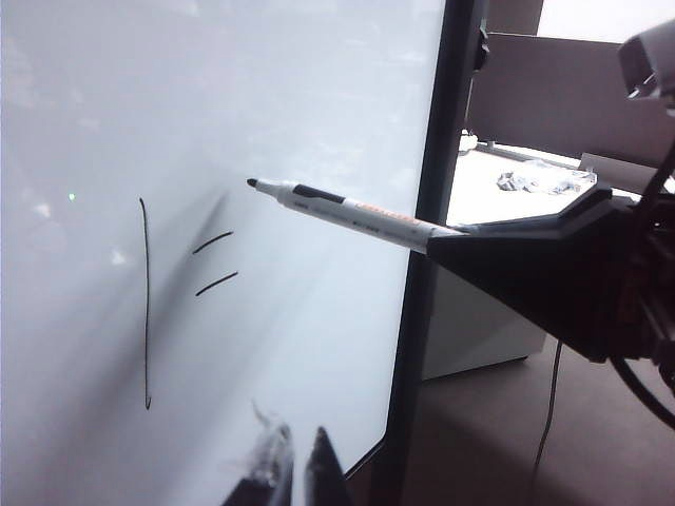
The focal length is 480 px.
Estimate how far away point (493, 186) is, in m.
1.212
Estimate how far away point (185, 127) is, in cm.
24.0
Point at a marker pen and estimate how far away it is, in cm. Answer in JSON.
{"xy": [399, 229], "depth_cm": 23.6}
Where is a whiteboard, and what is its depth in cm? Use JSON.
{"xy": [162, 102], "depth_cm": 22.7}
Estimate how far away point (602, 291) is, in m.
0.184
